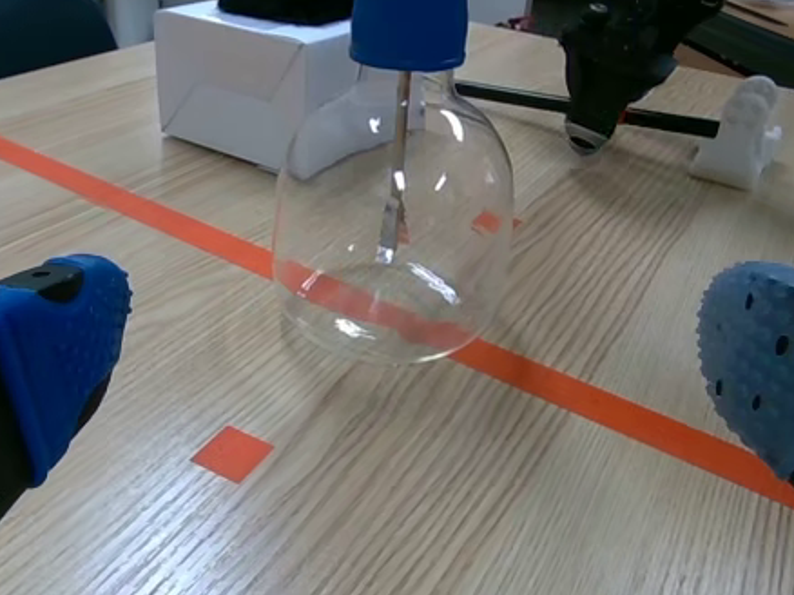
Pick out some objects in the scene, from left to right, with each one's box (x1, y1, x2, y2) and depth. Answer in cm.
1. white cardboard box: [156, 2, 357, 171], 40.5 cm
2. clear glass flask: [274, 65, 513, 363], 24.5 cm
3. white plastic stand: [689, 76, 783, 190], 43.3 cm

